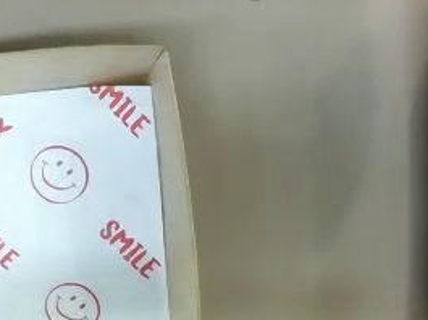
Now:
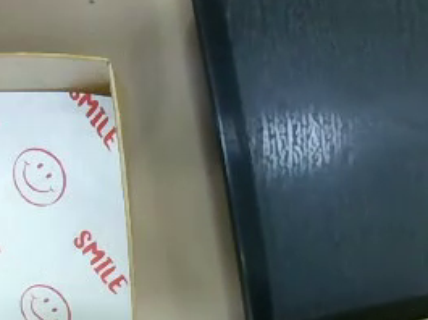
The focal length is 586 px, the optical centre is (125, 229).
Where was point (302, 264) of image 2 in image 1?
out of view
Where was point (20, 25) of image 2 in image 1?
[113, 24]
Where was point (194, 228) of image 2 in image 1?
out of view
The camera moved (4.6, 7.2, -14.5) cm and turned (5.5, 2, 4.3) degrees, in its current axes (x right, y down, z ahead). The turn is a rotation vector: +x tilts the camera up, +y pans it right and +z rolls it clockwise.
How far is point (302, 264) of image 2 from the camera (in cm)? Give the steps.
Match in image 1: out of view, so can't triangulate
Estimated depth ≈ 32.5 cm
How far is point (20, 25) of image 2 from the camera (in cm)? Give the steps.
Match in image 1: (113, 24)
Lens distortion: too large to triangulate
Estimated depth ≈ 30.9 cm
